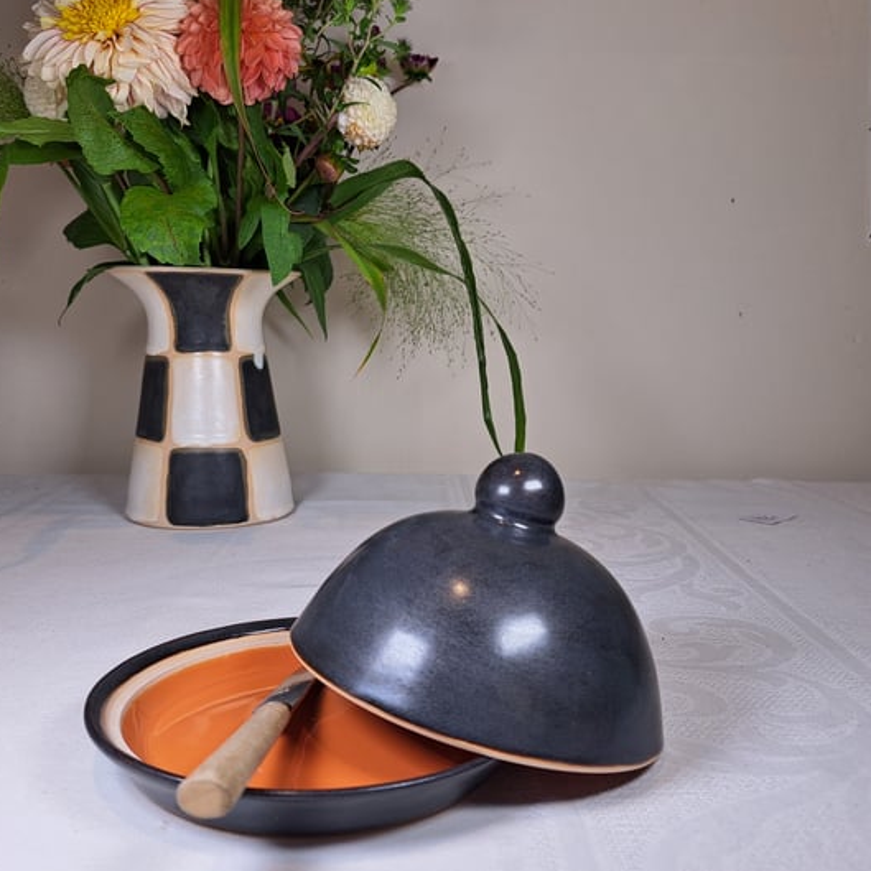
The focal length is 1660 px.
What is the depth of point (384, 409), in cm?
140.7
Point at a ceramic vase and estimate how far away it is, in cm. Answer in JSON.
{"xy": [206, 400], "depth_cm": 112.7}
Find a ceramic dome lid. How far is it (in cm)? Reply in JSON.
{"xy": [489, 633], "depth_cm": 62.3}
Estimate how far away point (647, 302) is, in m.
1.398
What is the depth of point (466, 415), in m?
1.409
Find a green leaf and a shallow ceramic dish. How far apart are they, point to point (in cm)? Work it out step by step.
Green leaf: at (372, 190), depth: about 115.6 cm
Shallow ceramic dish: at (298, 768), depth: about 66.7 cm
Offset across the image: about 30.7 cm
Depth offset = 115.6 - 66.7 = 48.9 cm
Distance = sqrt(offset across the image^2 + depth offset^2) = sqrt(30.7^2 + 48.9^2) = 57.7 cm
